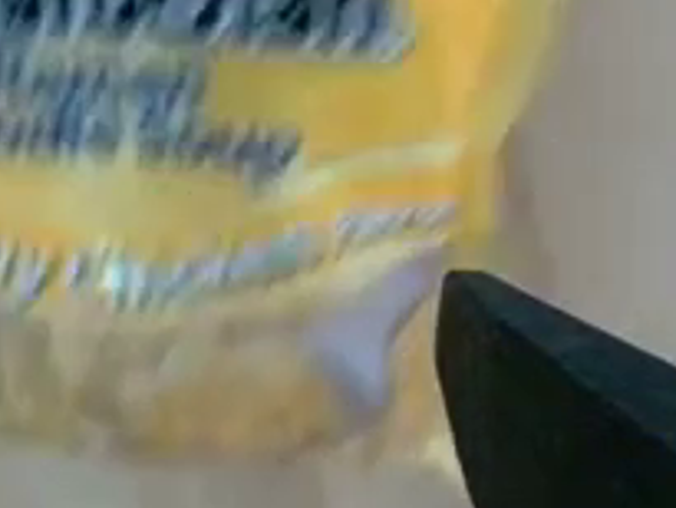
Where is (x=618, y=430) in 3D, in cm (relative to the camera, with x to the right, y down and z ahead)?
(1.9, 1.2, 8.4)

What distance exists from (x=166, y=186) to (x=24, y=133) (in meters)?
0.026

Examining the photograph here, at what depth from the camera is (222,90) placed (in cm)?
17.3

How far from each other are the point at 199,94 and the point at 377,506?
0.420 feet

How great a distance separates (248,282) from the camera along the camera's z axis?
0.187 metres

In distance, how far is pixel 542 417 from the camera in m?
0.094

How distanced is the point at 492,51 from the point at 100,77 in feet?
0.214

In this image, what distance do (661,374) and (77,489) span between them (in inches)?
7.71

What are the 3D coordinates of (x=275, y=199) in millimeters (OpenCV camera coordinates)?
(-11, -9, 181)

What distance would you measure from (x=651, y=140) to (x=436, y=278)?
0.057 m

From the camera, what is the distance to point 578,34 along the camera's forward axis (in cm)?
20.9

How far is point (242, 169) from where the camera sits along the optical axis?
0.178 meters

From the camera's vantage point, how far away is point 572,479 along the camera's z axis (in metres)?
0.090

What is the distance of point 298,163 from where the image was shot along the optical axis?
0.587ft

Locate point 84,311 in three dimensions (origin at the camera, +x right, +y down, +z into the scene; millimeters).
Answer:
(-46, 10, 190)

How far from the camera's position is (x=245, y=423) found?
0.197 metres

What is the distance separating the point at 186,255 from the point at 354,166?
0.107 ft

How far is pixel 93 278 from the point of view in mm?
187
